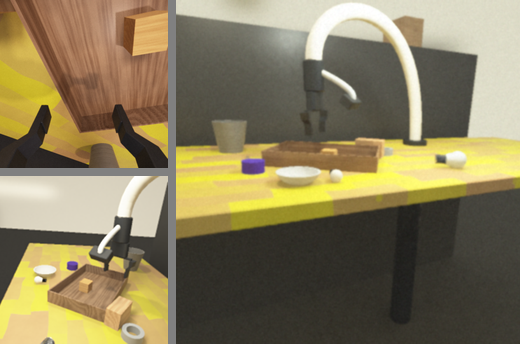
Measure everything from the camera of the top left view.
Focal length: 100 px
Quick one: lateral offset from the jaws to the cup @ (102,156)? No need to be exact. Say it as you would aloud. Answer: Right by two inches
Should the hand be moved left or right to match up with the cube @ (146,32)? Answer: Right
how far forward along the gripper's pointing direction is the cube @ (146,32) relative to the finger tips
No need to be exact. Say it as you would aloud. Answer: One inch
